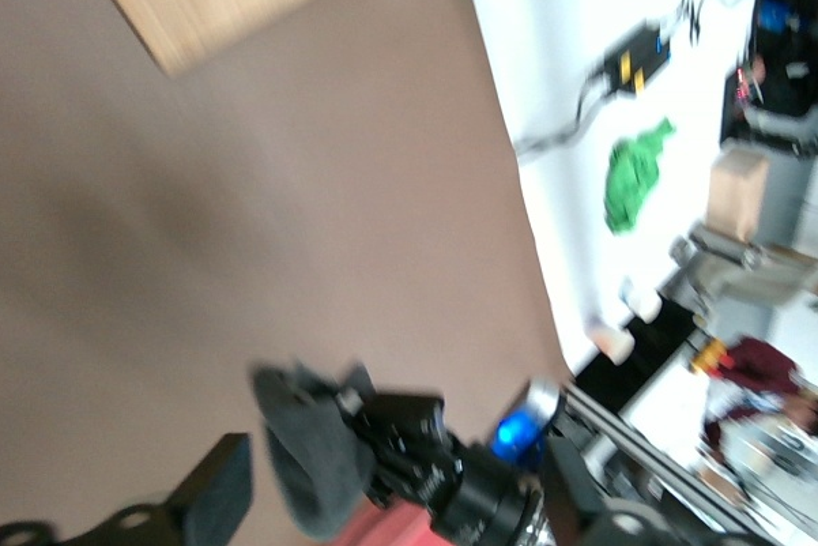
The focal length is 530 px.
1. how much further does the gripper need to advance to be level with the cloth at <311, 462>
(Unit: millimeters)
147 mm along the approach axis.
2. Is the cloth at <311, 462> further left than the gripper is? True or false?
true
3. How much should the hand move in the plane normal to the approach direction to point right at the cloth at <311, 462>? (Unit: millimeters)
It's 63 mm left and 67 mm down in the gripper's frame.
